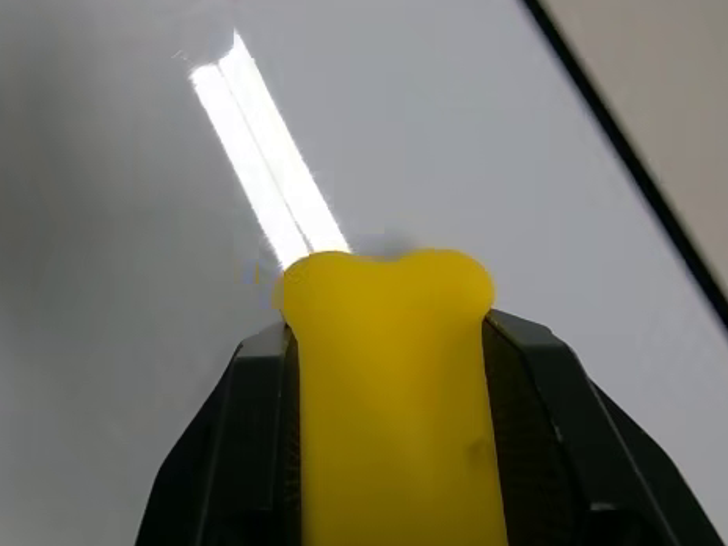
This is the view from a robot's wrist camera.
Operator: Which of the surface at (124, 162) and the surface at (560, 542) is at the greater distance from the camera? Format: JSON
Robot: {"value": "surface at (124, 162)"}
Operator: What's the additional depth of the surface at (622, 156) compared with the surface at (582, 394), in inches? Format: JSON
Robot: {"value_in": 2.4}
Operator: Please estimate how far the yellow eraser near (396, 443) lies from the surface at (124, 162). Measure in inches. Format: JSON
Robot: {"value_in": 3.1}
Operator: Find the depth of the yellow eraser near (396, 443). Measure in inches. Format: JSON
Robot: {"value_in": 3.2}
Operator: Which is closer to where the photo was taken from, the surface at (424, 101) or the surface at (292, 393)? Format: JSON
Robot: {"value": "surface at (292, 393)"}
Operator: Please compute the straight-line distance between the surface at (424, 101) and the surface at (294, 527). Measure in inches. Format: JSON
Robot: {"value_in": 3.6}
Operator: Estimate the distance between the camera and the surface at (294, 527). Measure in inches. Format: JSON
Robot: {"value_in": 2.7}
